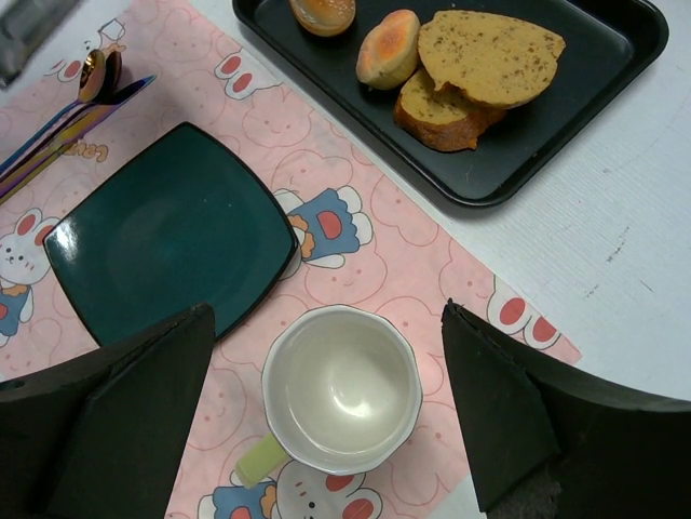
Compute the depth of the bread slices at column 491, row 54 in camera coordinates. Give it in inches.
12.8 inches
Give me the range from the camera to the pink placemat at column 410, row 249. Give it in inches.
13.5 inches
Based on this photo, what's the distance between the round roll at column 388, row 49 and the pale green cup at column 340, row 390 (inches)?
10.7 inches
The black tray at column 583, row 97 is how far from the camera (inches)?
13.9 inches
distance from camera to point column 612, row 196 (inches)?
13.0 inches
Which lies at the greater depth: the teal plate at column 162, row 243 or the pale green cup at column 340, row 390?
the teal plate
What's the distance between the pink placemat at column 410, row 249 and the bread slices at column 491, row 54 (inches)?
6.4 inches
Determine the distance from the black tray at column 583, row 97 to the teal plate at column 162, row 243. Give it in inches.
14.8 inches
